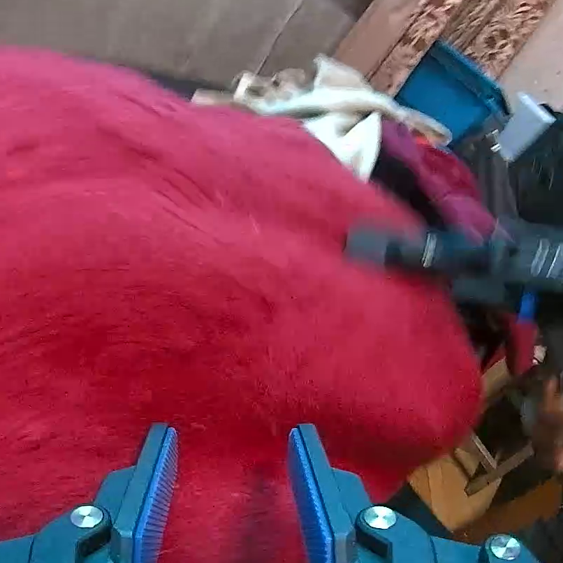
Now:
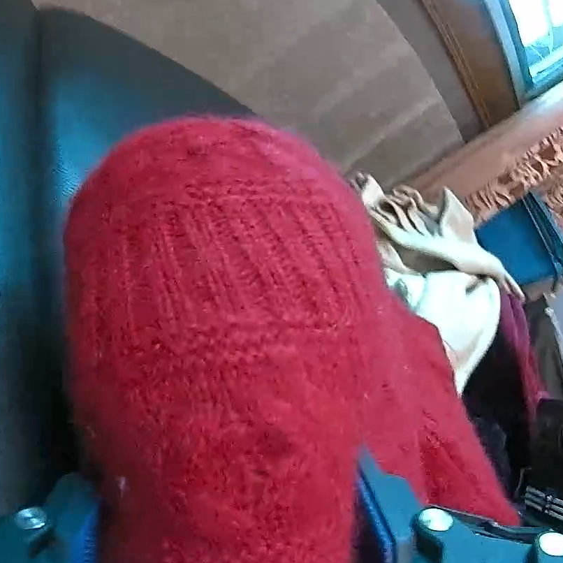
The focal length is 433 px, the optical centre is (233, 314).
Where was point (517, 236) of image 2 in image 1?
[438, 88]
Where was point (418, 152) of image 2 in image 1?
[313, 45]
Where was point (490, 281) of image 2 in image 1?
[372, 116]
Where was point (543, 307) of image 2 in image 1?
[488, 146]
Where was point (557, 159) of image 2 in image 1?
[449, 3]
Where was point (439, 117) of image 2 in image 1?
[317, 6]
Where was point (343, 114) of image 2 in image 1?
[220, 36]
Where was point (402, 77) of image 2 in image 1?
out of view
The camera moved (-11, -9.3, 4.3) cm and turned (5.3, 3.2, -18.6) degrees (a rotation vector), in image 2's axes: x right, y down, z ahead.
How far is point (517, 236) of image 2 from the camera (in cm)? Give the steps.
In image 1: (438, 88)
Lens distortion: too large to triangulate
Depth by eye ≈ 88.7 cm
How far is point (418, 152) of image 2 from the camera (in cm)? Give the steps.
In image 1: (313, 45)
Lens distortion: too large to triangulate
Depth by eye ≈ 89.4 cm
